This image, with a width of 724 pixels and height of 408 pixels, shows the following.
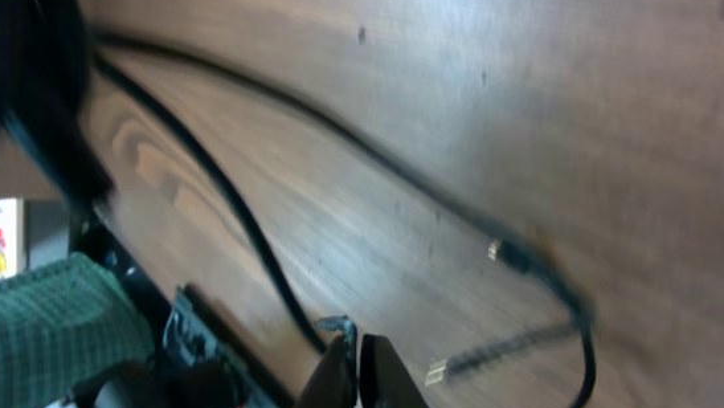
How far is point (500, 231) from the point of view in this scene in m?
0.282

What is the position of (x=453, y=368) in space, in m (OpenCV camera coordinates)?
(0.067, 0.121, 0.316)

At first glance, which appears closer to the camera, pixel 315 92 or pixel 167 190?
pixel 315 92

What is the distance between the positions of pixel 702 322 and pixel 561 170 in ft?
0.340

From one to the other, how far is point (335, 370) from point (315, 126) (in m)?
0.328

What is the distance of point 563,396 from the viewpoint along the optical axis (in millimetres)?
266

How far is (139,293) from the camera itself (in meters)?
0.955

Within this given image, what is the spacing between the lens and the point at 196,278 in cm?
55.8

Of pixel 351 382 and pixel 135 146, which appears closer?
pixel 351 382

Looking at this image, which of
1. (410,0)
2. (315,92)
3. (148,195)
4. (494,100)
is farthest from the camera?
(148,195)

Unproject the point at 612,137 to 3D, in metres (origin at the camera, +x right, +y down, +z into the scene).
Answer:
(0.138, -0.037, 0.235)

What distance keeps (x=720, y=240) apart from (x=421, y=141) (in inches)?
7.14

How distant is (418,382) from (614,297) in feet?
0.535

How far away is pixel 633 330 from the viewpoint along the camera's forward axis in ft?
0.778

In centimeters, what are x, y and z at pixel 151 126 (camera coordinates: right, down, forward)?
(-29.6, -10.9, 59.9)

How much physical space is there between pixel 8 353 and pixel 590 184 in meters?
0.964

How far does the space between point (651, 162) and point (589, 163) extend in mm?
30

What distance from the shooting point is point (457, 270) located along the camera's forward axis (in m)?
0.306

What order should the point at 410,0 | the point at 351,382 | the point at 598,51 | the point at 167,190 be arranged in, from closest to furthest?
the point at 351,382 < the point at 598,51 < the point at 410,0 < the point at 167,190

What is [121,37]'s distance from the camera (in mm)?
640

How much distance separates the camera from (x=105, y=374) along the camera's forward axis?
399mm

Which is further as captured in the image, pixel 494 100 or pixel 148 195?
pixel 148 195

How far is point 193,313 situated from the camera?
51.9cm
